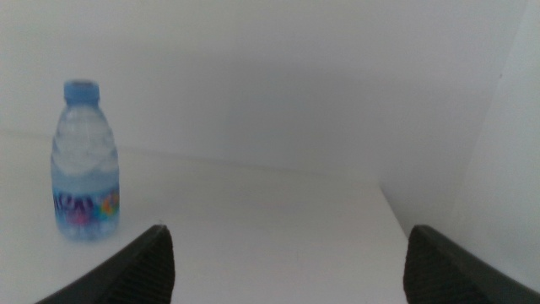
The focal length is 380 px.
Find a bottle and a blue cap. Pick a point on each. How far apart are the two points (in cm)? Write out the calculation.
Bottle: at (85, 171), depth ≈ 38.4 cm
Blue cap: at (81, 89), depth ≈ 36.8 cm
Gap in the image plane ≈ 7.9 cm
Depth gap = 38.4 − 36.8 = 1.6 cm
Total distance = √(gap in the image plane² + depth gap²) = √(7.9² + 1.6²) = 8.1 cm
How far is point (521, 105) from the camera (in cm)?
54.2
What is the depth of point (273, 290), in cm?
39.1
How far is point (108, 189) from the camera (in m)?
0.408
